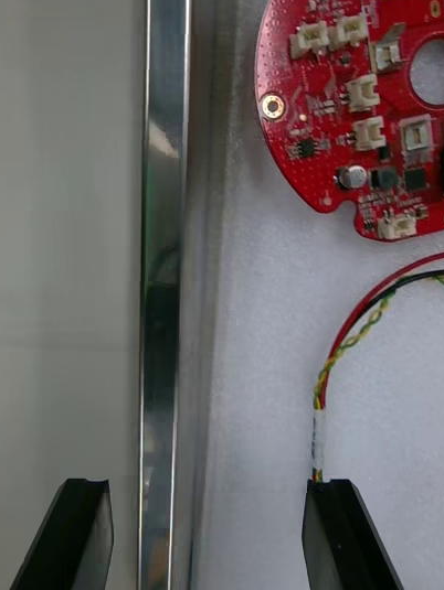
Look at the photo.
1. What is the Euclidean distance between the spot at [245, 161] and the spot at [217, 283]?
1: 1.6 inches
2: 2.4 inches
1
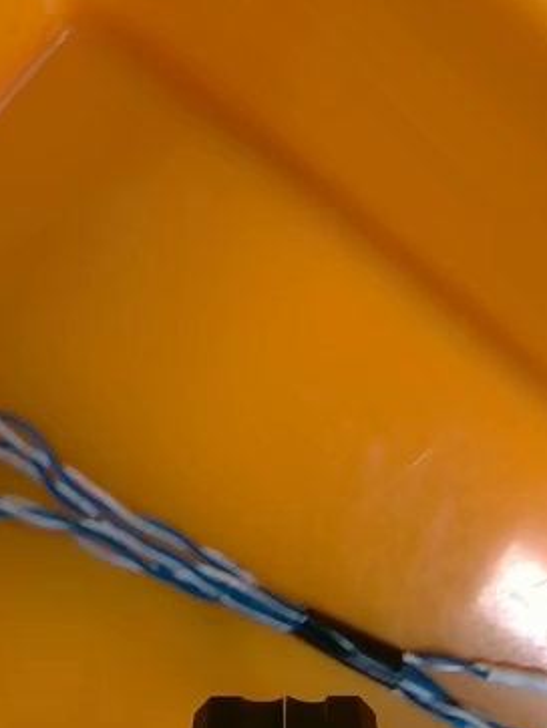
2. What is the Euclidean distance between the spot at [121, 477] and the spot at [312, 459]?
1: 0.2 inches
2: 1.1 inches
3: 0.5 inches
2
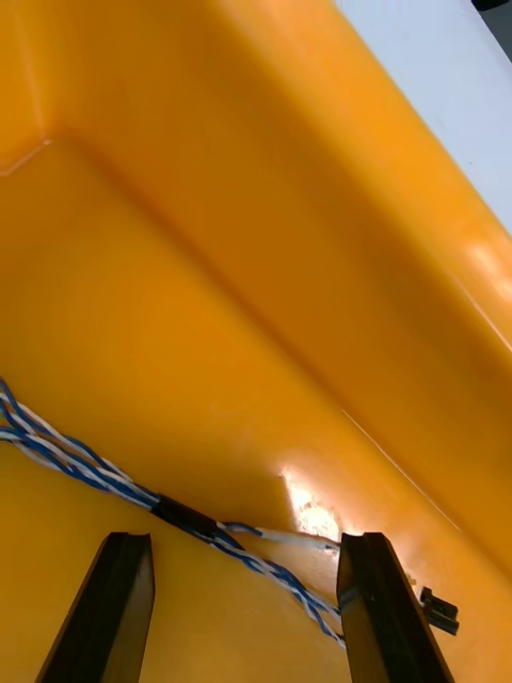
3. What is the Euclidean distance between the spot at [83, 28] and the spot at [83, 343]?
1: 2.6 inches
2: 4.1 inches
1
